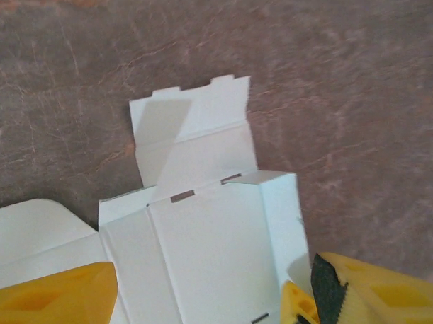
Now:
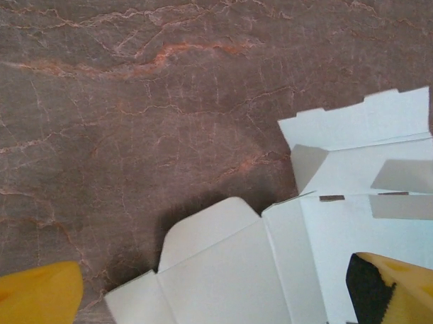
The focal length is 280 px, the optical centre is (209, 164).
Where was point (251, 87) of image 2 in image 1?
[124, 48]
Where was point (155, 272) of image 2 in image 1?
hidden
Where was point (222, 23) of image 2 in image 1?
out of view
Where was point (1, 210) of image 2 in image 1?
out of view
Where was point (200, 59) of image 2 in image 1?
[40, 20]
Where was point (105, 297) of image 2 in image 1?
out of view
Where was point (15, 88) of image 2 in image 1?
out of view
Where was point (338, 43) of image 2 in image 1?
out of view
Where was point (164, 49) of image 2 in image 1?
out of view
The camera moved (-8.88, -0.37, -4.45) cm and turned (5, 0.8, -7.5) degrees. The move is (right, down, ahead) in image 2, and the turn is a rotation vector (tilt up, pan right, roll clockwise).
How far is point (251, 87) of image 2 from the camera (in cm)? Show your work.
Same point in image 1: (124, 48)
Lens distortion: small
With the camera's turn undone = (124, 48) rotated by (-5, -0.8, 7.5) degrees = (136, 65)
Parallax in x = 136 - 251 = -115 px
Pixels from centre = 136 - 209 = -73 px
Depth = (focal length * move right - pixels from centre * move ahead) / parallax = (280 * (-8.88) - (-73) * (-4.45)) / (-115) = (-2486.4 - 324.85) / (-115) = -2811.25 / (-115) = 24.4 cm
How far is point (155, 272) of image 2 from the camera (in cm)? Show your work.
Same point in image 1: hidden, so can't triangulate
Depth by eye ~ 21.9 cm
